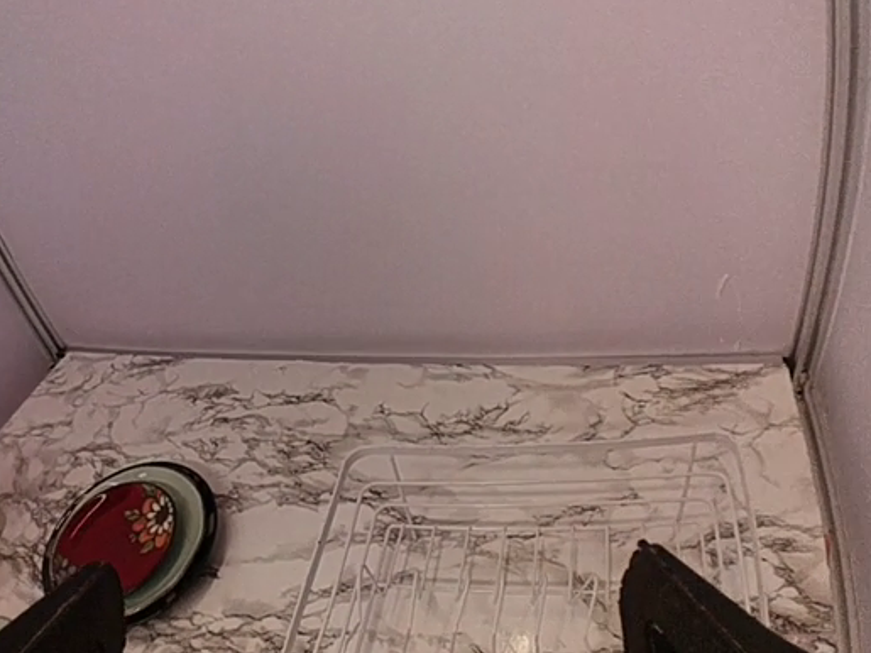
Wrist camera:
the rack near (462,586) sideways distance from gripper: Right by 0.085 m.
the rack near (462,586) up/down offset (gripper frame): Down by 0.325 m.
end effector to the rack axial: 0.239 m.
